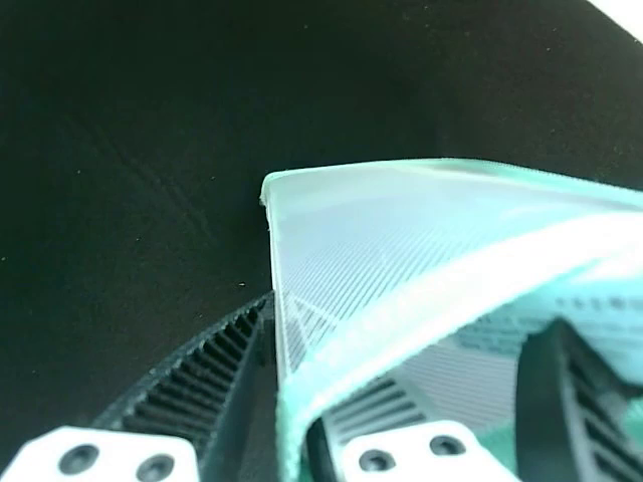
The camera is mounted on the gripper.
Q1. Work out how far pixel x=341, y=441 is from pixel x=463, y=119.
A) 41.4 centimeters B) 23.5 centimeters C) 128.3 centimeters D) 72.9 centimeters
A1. B)

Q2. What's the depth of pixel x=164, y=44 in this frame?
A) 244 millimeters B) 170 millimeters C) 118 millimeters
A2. A)

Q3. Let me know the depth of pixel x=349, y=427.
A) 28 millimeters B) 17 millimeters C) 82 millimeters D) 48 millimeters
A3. C)

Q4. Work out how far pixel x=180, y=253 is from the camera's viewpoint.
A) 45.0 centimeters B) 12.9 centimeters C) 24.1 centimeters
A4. C)

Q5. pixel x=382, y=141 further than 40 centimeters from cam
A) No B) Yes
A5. A)

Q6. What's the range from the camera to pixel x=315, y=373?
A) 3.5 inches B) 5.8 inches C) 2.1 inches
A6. A)

